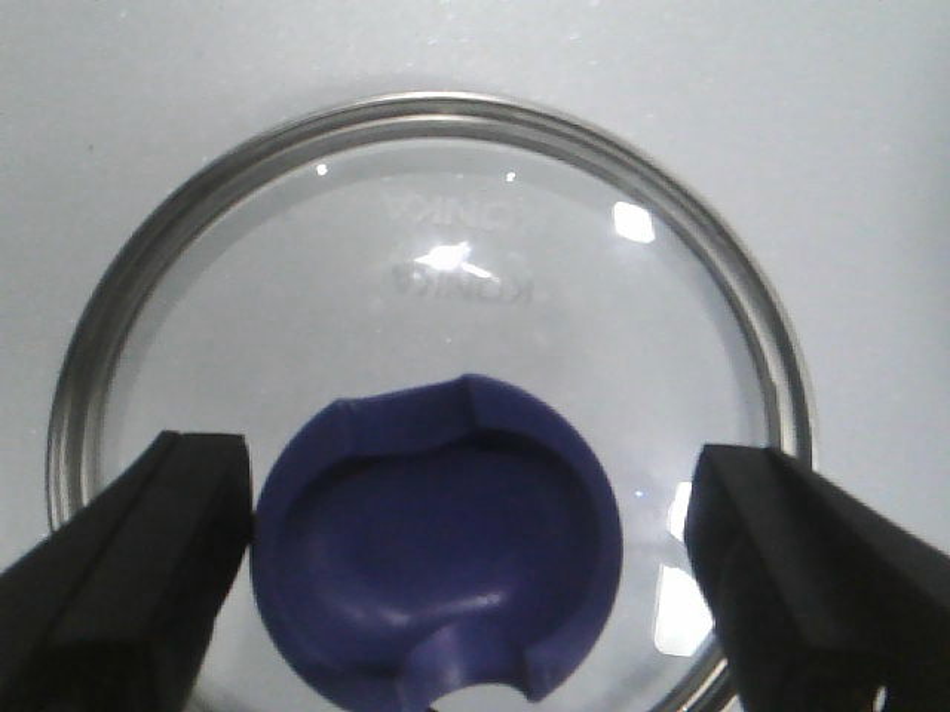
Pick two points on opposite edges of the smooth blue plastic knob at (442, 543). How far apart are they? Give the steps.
Physical size: about 5.9 cm
Endpoints: (252, 562), (619, 526)
Size in the image = sqrt((619 - 252)^2 + (562 - 526)^2) = 369 px
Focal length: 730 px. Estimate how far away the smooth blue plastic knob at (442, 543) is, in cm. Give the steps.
Depth = focal length * physical size / size in the image = 730 * 5.9 / 369 = 11.7 cm
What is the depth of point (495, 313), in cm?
17.5
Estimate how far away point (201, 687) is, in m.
0.17
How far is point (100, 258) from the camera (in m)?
0.17
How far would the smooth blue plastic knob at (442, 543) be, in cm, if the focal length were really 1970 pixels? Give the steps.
Depth = focal length * physical size / size in the image = 1970 * 5.9 / 369 = 31.5 cm
